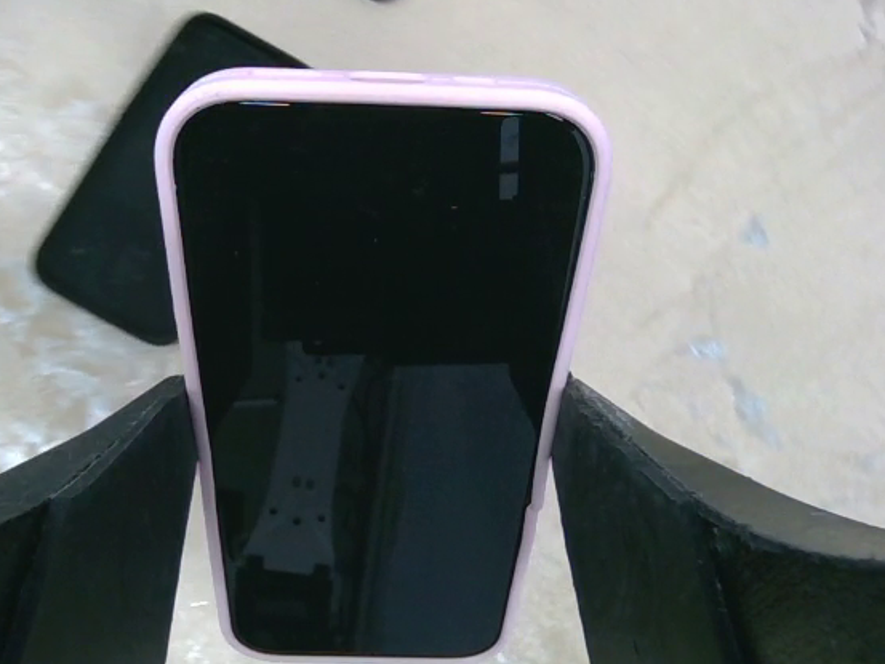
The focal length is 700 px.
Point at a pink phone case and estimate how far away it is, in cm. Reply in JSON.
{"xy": [172, 172], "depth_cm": 11.2}
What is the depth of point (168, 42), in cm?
33.4
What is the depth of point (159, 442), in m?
0.116
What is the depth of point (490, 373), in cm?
13.4
